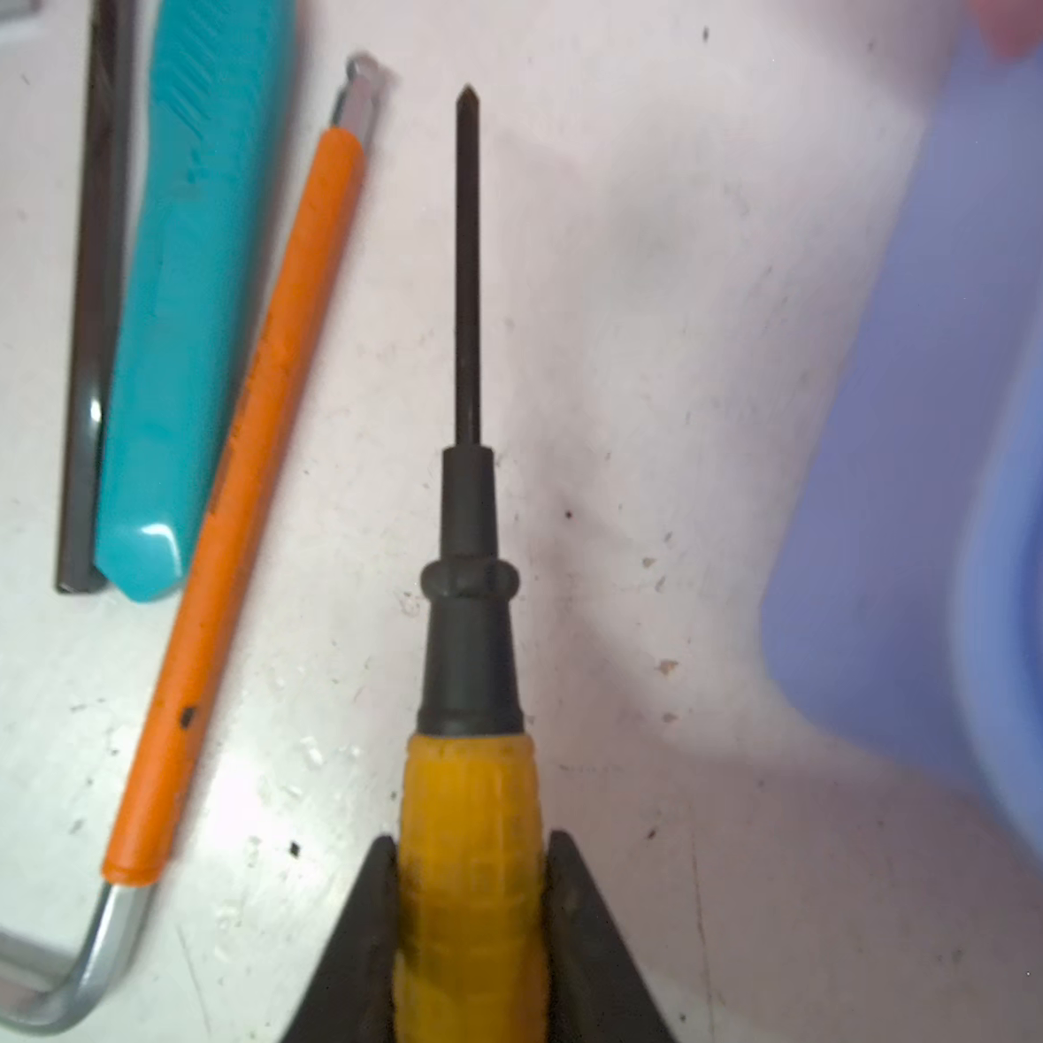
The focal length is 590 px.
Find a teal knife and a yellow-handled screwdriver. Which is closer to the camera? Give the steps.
Teal knife: at (224, 42), depth ≈ 13.7 cm
Yellow-handled screwdriver: at (471, 985), depth ≈ 7.4 cm
Compare the depths: 7.4 < 13.7
Answer: yellow-handled screwdriver
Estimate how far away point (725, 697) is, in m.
0.121
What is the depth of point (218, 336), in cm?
13.1
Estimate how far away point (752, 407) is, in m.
0.129
